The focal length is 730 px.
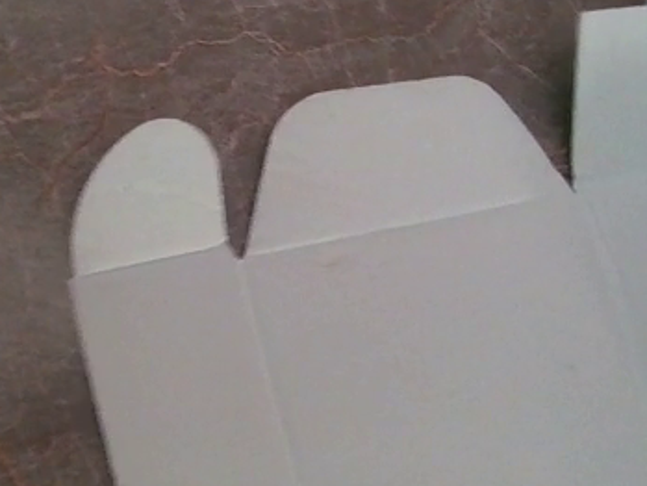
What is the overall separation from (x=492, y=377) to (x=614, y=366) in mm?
40

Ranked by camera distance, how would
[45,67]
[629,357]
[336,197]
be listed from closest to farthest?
[45,67]
[336,197]
[629,357]

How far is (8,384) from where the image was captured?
0.493 ft

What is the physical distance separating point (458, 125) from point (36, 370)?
128 mm

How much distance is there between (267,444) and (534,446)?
0.074 meters

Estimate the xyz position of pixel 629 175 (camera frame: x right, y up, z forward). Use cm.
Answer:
(8.9, 1.9, 22.7)

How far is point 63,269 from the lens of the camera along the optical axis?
160 millimetres

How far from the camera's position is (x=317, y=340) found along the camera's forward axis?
0.179 meters

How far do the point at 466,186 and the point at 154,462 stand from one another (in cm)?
11.0

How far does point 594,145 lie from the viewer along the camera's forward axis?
0.734 feet

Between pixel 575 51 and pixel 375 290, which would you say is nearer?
pixel 375 290

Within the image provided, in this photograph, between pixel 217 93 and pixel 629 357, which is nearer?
pixel 217 93

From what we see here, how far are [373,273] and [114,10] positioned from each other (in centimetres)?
9.1

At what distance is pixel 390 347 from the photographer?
0.186 meters

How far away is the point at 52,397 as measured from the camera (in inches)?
6.03

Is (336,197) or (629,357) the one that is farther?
(629,357)

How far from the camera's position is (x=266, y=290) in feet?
0.580

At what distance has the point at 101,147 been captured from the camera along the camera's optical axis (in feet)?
0.555

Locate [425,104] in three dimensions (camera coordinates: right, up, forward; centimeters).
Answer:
(2.7, 3.7, 20.5)

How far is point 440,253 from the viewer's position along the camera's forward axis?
0.197 m

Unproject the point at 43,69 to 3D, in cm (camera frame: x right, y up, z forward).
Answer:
(-6.5, 4.0, 16.8)

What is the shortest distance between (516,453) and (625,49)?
0.123 m

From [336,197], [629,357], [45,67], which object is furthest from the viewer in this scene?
[629,357]
